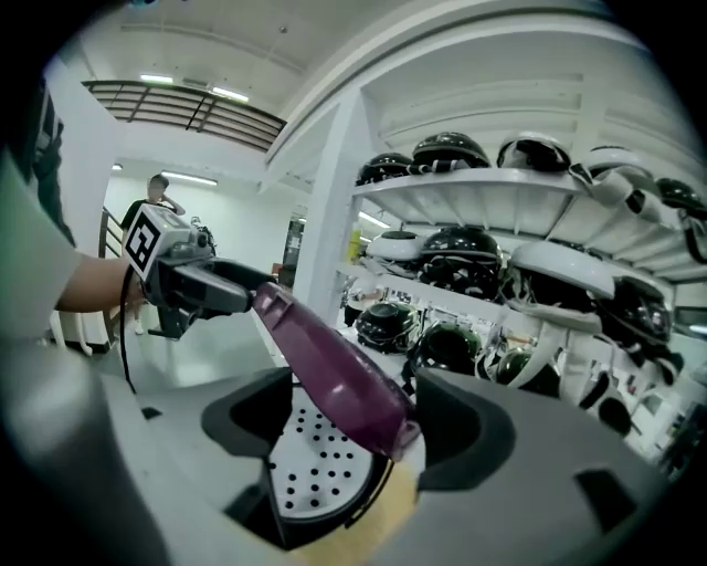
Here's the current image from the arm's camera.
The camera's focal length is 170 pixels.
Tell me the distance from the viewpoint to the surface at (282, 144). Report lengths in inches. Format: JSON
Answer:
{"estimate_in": 72.2}
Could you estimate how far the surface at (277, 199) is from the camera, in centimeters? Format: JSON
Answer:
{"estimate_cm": 378.5}
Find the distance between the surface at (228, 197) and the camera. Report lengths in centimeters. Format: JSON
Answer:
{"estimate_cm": 309.0}
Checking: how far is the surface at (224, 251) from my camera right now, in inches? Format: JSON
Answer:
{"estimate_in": 132.7}
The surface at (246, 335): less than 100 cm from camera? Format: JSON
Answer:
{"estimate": false}
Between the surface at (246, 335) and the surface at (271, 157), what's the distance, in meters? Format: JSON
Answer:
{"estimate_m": 2.798}
